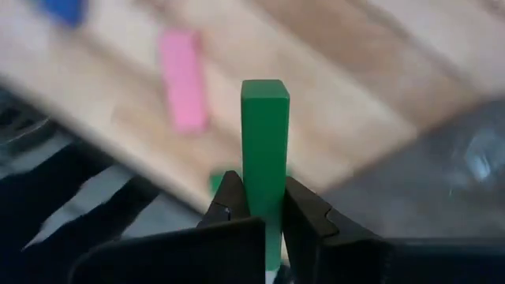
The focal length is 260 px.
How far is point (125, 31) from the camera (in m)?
0.201
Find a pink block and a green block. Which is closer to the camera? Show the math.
Pink block: at (183, 79), depth ≈ 19.6 cm
Green block: at (266, 142), depth ≈ 8.5 cm
Compare the depths: 8.5 < 19.6
Answer: green block
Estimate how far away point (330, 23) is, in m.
0.171
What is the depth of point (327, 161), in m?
0.218
